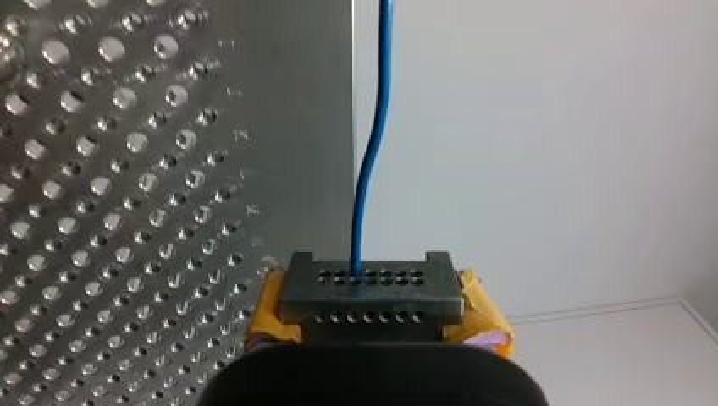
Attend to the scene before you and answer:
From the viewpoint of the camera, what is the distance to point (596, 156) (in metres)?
1.08

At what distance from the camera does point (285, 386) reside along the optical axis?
7.8 cm

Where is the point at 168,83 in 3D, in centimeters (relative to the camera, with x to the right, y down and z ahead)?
(-7.7, -5.4, 20.5)

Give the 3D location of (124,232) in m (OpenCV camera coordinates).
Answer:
(-0.112, 0.007, 0.241)

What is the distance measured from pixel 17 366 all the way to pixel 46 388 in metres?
0.02

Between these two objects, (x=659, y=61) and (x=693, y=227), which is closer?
(x=659, y=61)

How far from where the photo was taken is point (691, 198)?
1202mm

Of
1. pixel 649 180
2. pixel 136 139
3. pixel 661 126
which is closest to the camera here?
pixel 136 139

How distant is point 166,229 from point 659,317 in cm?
144.5

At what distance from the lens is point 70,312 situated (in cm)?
26.4

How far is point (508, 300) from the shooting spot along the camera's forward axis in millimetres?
1295

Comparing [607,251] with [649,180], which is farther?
[607,251]

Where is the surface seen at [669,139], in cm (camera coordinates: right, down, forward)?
(66.0, -16.7, 109.7)

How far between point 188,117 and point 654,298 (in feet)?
4.86

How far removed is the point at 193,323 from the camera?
282 mm

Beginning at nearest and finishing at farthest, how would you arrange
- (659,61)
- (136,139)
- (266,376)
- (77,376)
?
(266,376) → (136,139) → (77,376) → (659,61)

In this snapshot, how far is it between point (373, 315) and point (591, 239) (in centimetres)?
123.2

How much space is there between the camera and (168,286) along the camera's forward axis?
264mm

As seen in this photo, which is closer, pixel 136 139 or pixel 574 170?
pixel 136 139

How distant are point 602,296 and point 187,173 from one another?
4.415 ft

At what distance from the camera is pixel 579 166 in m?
1.09

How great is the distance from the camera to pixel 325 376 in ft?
0.26

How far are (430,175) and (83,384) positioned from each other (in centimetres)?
81.4
